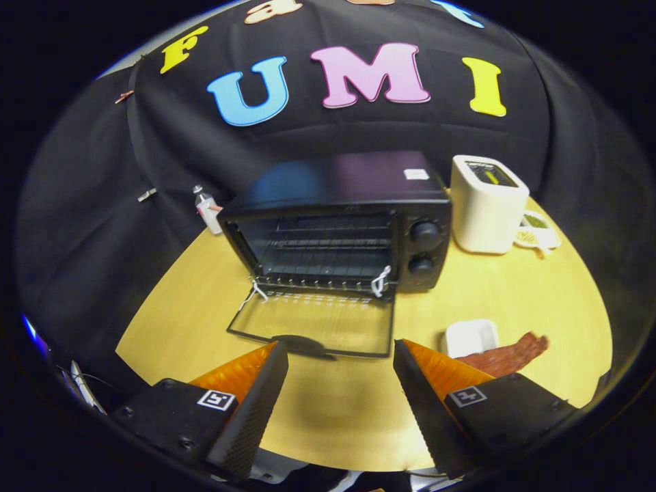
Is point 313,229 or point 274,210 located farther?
point 313,229

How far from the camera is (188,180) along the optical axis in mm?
858

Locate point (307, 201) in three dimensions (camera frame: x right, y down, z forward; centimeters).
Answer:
(-2.6, -6.5, 28.2)

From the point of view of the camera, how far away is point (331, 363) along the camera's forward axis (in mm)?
281

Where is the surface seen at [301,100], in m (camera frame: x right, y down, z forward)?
(-0.097, -0.578, 0.611)

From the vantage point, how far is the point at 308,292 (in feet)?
1.323

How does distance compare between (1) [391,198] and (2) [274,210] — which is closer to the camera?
(1) [391,198]

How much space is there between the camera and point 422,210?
24.1 cm

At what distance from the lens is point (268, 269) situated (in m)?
0.436

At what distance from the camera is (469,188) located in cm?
32.3

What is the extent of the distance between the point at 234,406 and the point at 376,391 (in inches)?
9.45

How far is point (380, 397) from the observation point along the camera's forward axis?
21.7 centimetres

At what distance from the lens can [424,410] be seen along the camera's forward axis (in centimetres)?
6.5

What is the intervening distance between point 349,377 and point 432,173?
356 mm

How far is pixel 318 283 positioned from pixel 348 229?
14.1 centimetres

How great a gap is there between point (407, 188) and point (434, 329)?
23.0cm

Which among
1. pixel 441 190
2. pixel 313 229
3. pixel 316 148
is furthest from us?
pixel 316 148
